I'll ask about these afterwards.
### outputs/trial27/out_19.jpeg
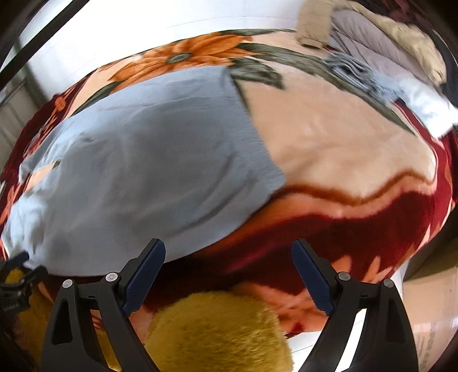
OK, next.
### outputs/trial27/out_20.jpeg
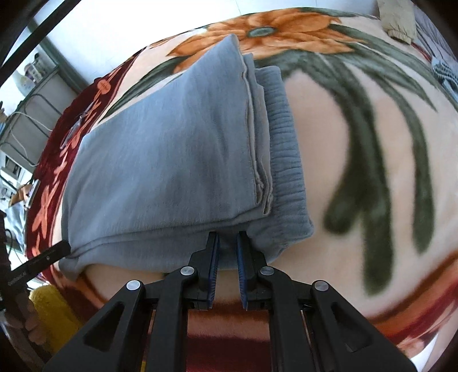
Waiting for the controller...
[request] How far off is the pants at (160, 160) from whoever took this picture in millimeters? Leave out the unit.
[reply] 133
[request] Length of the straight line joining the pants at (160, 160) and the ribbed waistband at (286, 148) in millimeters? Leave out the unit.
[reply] 96
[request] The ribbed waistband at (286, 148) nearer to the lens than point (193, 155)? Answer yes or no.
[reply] yes
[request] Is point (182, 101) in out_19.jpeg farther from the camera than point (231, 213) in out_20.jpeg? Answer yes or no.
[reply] yes
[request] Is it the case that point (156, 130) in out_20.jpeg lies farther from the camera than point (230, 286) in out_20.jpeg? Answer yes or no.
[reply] yes
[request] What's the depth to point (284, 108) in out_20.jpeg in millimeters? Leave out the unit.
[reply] 100
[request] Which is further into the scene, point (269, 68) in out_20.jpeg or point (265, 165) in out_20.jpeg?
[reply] point (269, 68) in out_20.jpeg
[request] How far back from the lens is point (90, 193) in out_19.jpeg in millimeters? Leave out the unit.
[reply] 170
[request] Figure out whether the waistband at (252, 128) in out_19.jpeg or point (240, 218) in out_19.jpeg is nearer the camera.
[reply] point (240, 218) in out_19.jpeg
